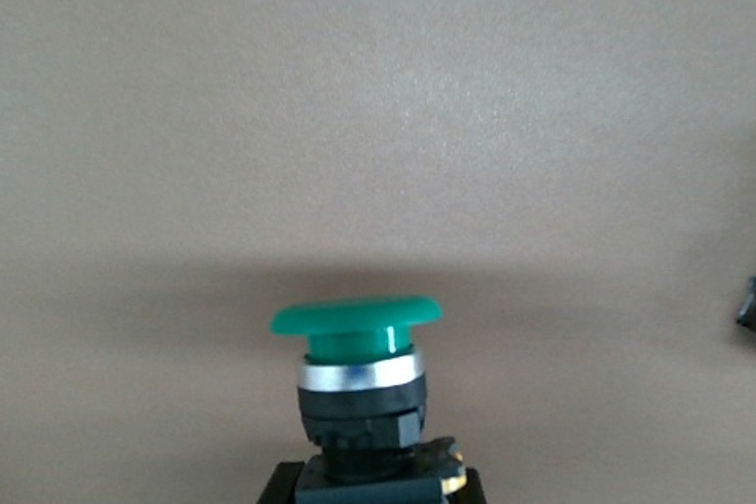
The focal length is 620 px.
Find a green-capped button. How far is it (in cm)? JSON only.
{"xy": [352, 332], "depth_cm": 13.7}
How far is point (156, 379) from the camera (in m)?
0.211
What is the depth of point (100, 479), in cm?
21.6
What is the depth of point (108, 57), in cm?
19.7
